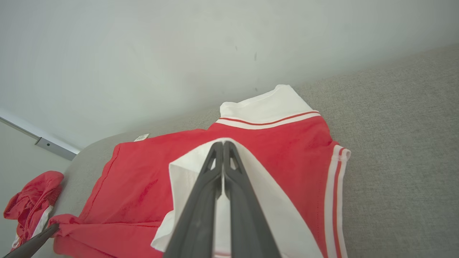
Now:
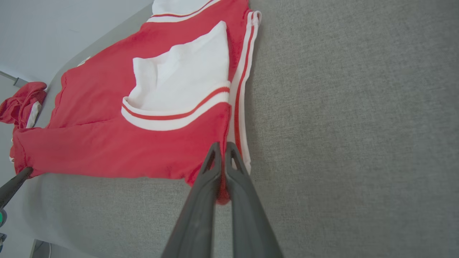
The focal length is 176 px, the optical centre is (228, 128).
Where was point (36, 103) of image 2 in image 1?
[48, 209]
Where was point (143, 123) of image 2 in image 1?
out of view
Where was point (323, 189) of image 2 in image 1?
out of view
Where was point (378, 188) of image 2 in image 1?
out of view
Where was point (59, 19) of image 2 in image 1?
[93, 99]
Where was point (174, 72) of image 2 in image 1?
out of view
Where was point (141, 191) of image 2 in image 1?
out of view
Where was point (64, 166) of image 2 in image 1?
out of view
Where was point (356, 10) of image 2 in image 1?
out of view
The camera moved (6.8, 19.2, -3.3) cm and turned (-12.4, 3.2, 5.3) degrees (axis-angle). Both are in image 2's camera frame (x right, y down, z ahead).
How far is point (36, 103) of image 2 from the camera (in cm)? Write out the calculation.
In image 1: (48, 209)
Lens distortion: too large to triangulate
Estimated depth ≈ 40.6 cm
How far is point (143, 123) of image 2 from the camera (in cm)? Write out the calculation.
In image 1: out of view, so can't triangulate
Estimated depth ≈ 18.1 cm
